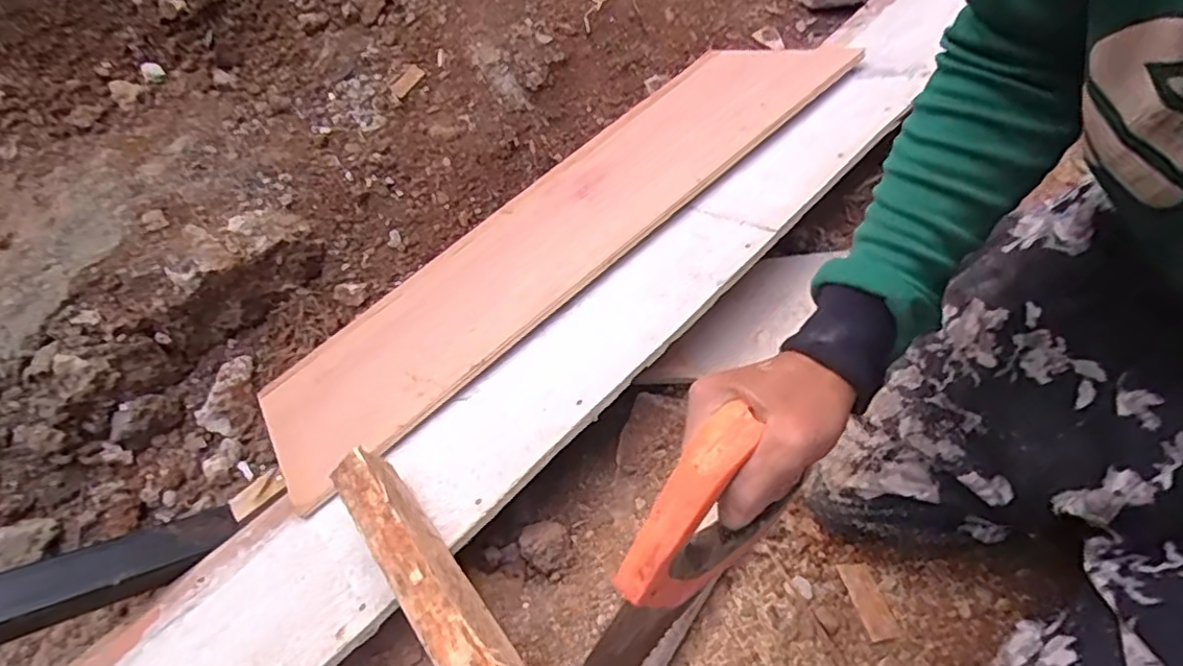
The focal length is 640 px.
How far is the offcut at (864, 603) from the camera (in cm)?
56.8
